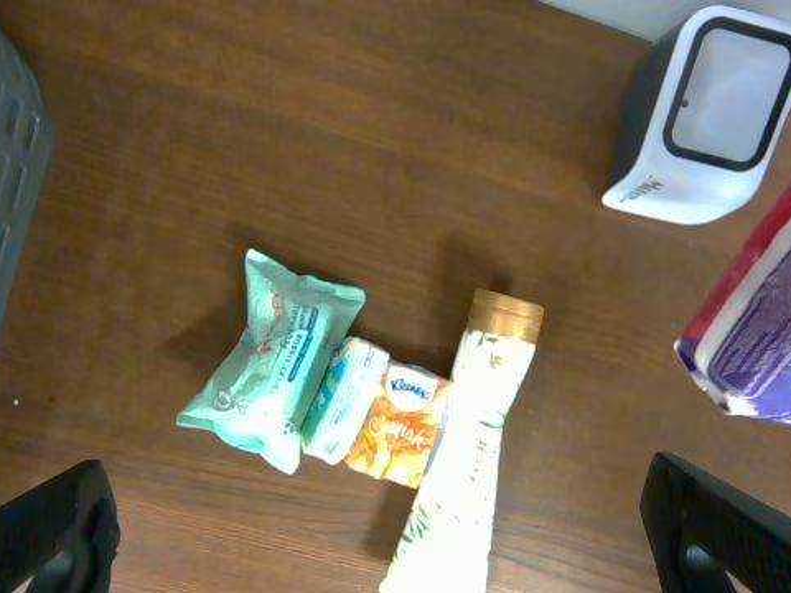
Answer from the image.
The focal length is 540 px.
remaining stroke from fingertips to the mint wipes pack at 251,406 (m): 0.19
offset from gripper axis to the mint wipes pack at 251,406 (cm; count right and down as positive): (-8, 13)
